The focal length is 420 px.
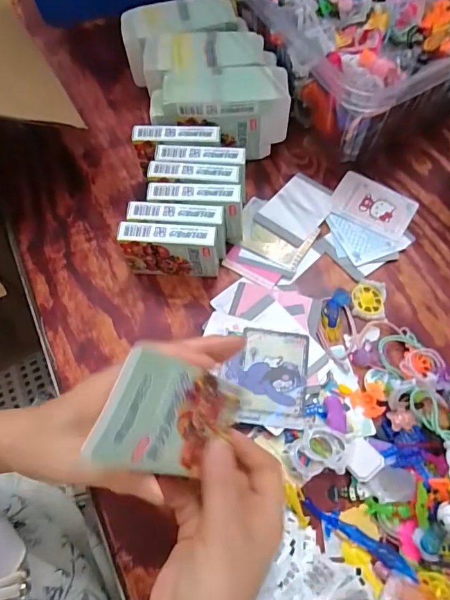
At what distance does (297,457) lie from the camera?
0.353 metres

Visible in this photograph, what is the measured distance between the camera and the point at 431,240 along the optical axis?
0.461m

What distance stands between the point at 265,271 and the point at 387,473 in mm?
219

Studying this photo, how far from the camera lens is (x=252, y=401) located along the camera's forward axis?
0.376 m

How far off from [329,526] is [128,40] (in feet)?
1.787

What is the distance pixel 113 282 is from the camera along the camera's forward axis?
0.448 m

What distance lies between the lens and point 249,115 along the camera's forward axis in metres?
0.451

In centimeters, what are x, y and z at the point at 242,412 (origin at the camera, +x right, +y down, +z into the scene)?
(1.6, 10.1, 37.5)

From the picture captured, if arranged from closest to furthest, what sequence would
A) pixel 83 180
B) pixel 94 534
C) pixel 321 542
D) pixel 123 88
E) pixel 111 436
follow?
pixel 111 436 → pixel 321 542 → pixel 94 534 → pixel 83 180 → pixel 123 88

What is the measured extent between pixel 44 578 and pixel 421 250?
0.468m

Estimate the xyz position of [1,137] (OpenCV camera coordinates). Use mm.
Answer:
(-274, -199, 522)

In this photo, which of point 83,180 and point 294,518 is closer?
point 294,518

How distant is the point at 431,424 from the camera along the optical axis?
354 millimetres

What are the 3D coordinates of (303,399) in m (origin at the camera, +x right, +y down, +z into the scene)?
(0.071, 0.090, 0.377)

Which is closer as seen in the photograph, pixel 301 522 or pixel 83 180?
pixel 301 522

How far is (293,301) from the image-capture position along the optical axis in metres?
0.419

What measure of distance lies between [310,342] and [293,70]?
1.005ft

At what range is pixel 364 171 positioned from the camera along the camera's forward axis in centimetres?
49.3

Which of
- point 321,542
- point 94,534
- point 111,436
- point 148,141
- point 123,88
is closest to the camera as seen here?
point 111,436

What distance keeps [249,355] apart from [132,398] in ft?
0.612

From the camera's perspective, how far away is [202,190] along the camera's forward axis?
0.413m

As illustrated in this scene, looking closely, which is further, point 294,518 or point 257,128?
point 257,128

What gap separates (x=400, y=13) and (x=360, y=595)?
0.561 meters
